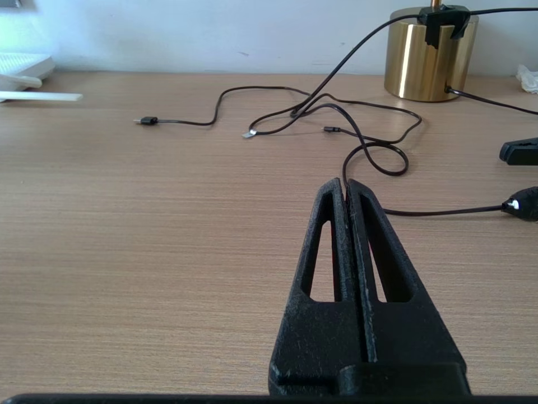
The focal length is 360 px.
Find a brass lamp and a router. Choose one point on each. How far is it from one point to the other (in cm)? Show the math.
Brass lamp: pixel (430, 53), depth ≈ 50.1 cm
Router: pixel (4, 61), depth ≈ 59.9 cm
Offset in the image plane ≈ 68.1 cm
Depth offset = 59.9 − 50.1 = 9.8 cm
Total distance = √(offset in the image plane² + depth offset²) = √(68.1² + 9.8²) = 68.8 cm
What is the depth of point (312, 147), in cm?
45.0
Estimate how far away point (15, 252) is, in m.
0.317
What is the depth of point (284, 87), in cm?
59.7
